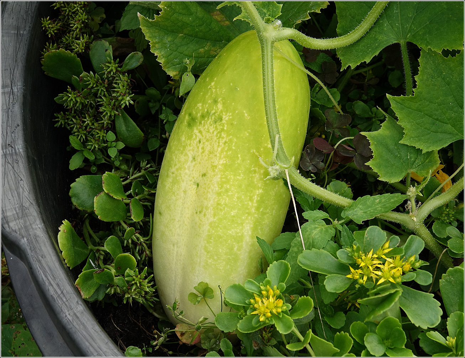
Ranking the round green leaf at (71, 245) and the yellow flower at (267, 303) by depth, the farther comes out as the round green leaf.
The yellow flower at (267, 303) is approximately 2 cm in width.
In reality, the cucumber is 10 cm wide.
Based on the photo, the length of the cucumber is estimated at 22 cm.
